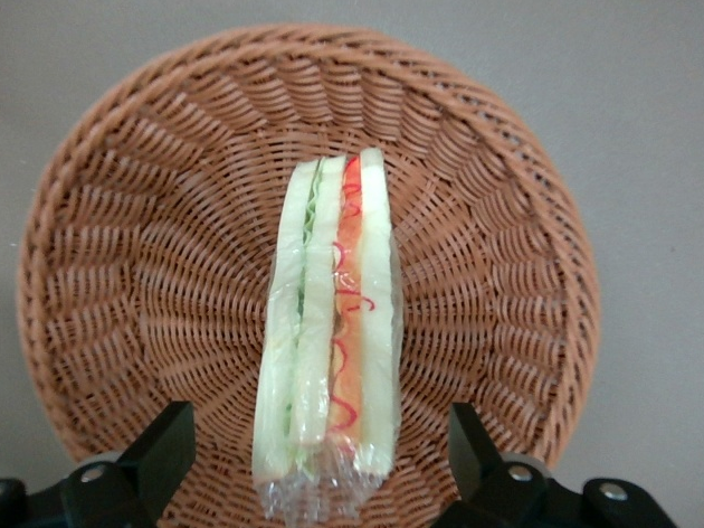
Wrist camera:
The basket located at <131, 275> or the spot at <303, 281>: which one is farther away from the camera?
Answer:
The basket located at <131, 275>.
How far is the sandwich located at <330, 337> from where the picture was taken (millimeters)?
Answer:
Around 162 millimeters.
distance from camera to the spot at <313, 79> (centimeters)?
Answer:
Around 20.7 centimeters.
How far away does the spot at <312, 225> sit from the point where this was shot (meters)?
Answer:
Around 0.194 meters.
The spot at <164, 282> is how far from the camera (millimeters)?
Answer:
Around 261 millimeters.
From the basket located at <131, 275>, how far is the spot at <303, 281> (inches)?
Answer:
Around 5.5 inches.
